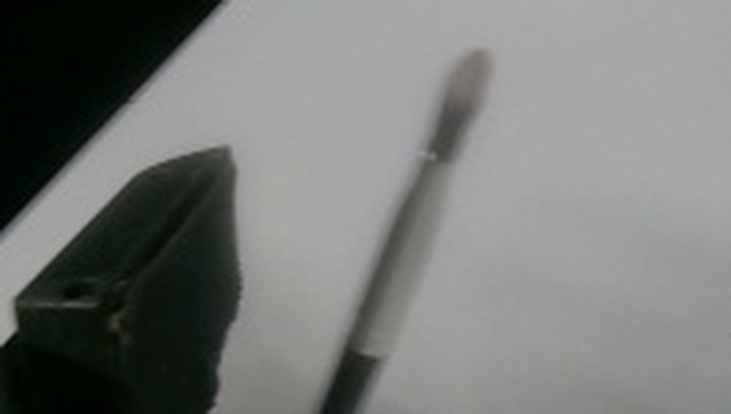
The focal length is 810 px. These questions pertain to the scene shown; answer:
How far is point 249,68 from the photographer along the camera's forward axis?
0.44 meters

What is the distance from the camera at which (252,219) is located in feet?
1.18

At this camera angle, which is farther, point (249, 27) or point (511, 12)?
point (249, 27)

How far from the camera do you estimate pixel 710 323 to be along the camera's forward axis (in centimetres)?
22.6

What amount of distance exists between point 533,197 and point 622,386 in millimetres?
81

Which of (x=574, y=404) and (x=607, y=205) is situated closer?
(x=574, y=404)

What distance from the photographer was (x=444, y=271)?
28.7 centimetres

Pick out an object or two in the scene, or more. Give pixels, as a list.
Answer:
- brush (411, 242)

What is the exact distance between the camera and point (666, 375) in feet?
0.74

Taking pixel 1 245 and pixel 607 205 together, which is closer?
pixel 607 205

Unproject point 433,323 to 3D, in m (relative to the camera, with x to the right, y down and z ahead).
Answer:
(0.024, 0.040, 0.277)

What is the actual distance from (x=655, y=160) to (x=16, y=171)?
28.31 inches

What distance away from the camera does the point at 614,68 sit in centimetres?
30.4

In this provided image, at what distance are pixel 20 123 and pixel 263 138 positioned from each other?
20.69 inches

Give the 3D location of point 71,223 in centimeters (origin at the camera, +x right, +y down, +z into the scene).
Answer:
(-15.3, 0.8, 43.2)

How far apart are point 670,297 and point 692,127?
6.7 centimetres

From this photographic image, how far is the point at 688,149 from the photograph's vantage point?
26.5cm

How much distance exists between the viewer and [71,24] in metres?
0.84
